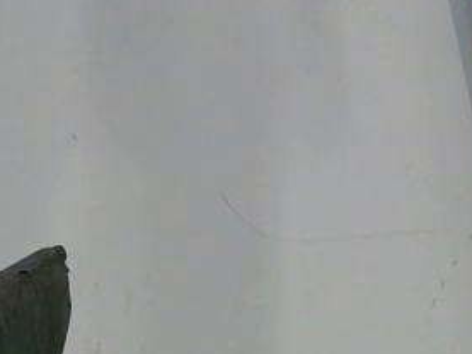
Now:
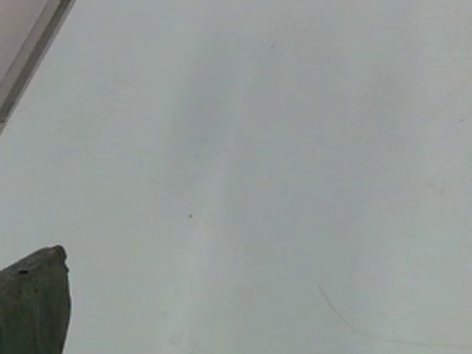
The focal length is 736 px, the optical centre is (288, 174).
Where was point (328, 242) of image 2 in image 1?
[226, 146]
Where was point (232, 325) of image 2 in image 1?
[136, 248]
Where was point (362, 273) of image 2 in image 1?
[265, 174]
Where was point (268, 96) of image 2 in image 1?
out of view
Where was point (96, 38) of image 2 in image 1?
out of view
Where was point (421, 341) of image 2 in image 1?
[332, 236]
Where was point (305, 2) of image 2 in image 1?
out of view
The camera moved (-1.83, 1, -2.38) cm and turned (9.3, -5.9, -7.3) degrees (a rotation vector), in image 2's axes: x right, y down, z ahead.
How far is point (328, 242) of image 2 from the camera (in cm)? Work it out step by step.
Match in image 1: (226, 146)
Lens distortion: small
Without the rotation = (226, 146) rotated by (-9.3, 5.9, 7.3) degrees = (298, 263)
Disparity in x = 298 - 328 = -30 px
Pixels from centre = 298 - 288 = 10 px
Depth = (focal length · move right - pixels from centre · move ahead) / disparity = (736 · (-1.83) - 10 · (-2.38)) / (-30) = (-1346.88 - (-23.8)) / (-30) = -1323.08 / (-30) = 44.1 cm
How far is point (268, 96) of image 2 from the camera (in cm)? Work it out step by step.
Match in image 1: out of view, so can't triangulate
Estimated depth ≈ 52.2 cm
